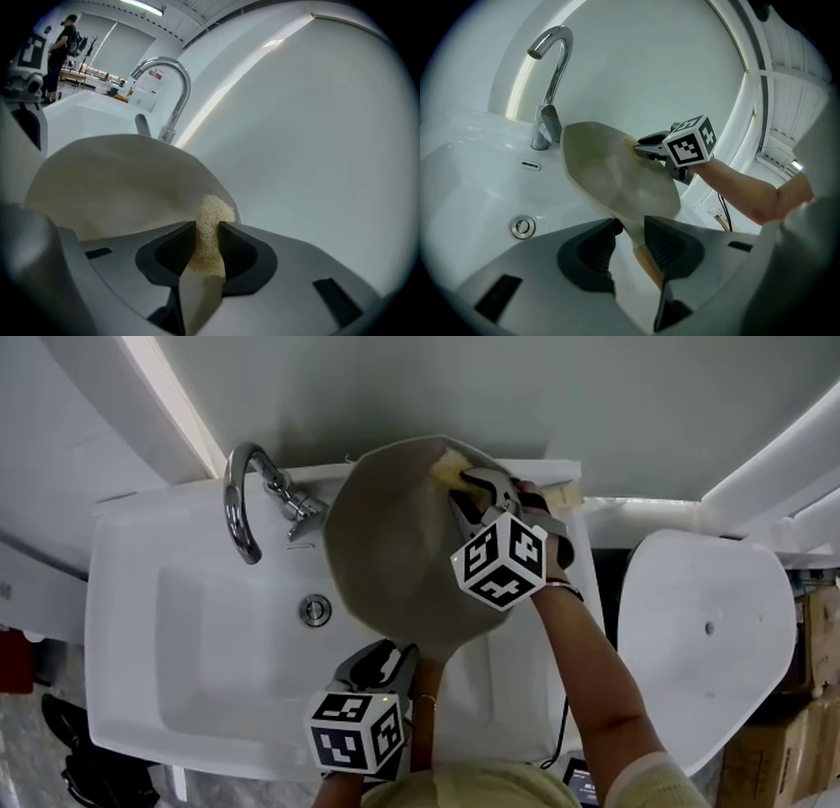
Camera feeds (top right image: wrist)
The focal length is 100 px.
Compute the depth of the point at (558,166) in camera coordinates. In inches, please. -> 9.2 inches
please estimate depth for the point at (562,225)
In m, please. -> 0.205 meters
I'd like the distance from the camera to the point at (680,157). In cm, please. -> 17.1 centimeters
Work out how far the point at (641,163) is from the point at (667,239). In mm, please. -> 256 millimeters
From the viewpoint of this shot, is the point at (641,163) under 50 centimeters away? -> yes
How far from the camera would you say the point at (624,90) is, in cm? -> 37.7 centimeters
